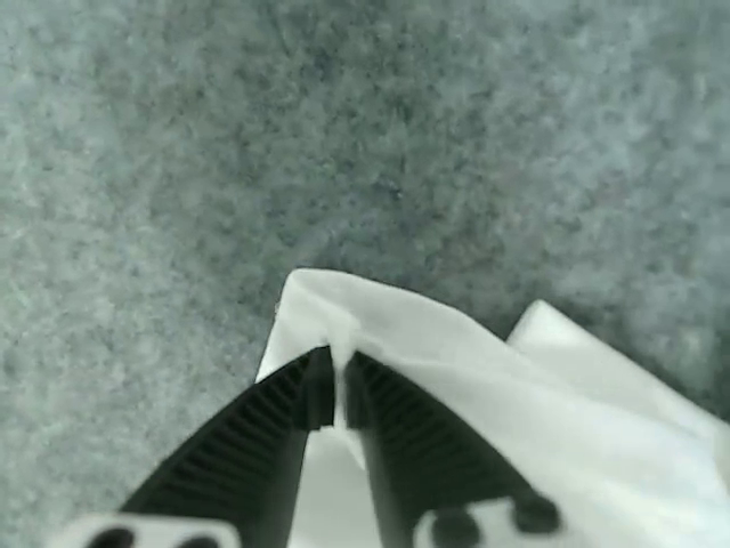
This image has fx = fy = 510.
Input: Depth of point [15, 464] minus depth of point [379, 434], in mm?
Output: 44
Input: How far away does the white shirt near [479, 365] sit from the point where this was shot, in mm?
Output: 118
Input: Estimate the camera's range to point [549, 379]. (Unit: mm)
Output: 116
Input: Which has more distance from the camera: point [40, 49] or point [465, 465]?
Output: point [40, 49]
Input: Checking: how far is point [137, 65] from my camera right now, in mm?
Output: 116
